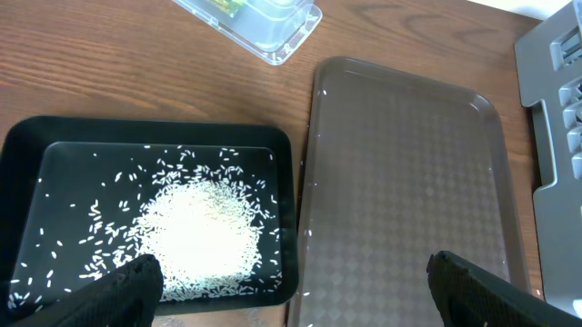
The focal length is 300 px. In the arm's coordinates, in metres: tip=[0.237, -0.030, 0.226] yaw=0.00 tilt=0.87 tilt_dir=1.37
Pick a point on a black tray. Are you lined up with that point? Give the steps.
Black tray: at (51, 166)
Going straight down, the gripper lands at: (238, 279)
Offset right in the image ≈ -0.201 m
Offset up in the image ≈ 0.105 m
Image right, in the arm's axes = (cos(yaw), sin(yaw)) = (cos(0.00), sin(0.00)) = (1.000, 0.000)
Image up, in the arm's axes = (-sin(yaw), cos(yaw)) = (0.000, 1.000)
Move = offset right × image right + offset up × image up = -0.201 × (1.000, 0.000) + 0.105 × (0.000, 1.000) = (-0.201, 0.105) m
New position = tip + move = (0.237, -0.030) + (-0.201, 0.105) = (0.036, 0.075) m
Length of the move = √((-0.201)² + 0.105²) = 0.227 m
Lined up (within 0.02 m)? 0.227 ≥ 0.02, so no
